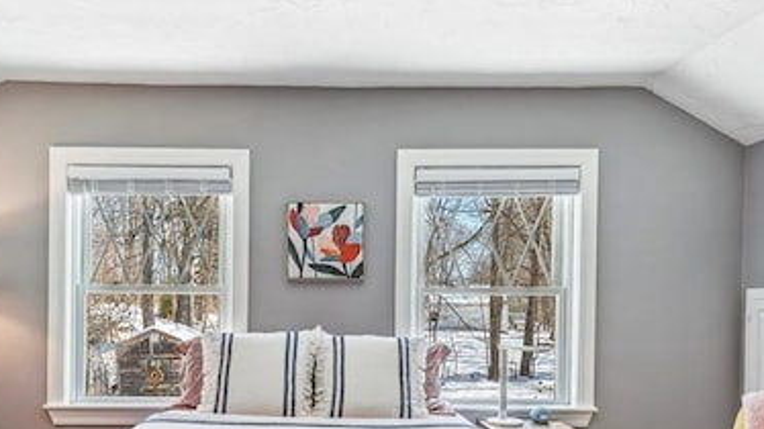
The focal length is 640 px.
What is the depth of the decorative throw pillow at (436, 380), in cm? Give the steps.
Edge pixels: (438, 340), (433, 413)
Real size ≈ 32.9 cm
Size in the image = sqrt((438 - 433)^2 + (413 - 340)^2) = 73 px
Depth = focal length * real size / size in the image = 640 * 32.9 / 73 = 288.4 cm
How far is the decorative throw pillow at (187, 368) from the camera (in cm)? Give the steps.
Edge pixels: (194, 337), (186, 409)
Real size ≈ 32.7 cm
Size in the image = sqrt((194 - 186)^2 + (409 - 337)^2) = 72 px
Depth = focal length * real size / size in the image = 640 * 32.7 / 72 = 290.7 cm
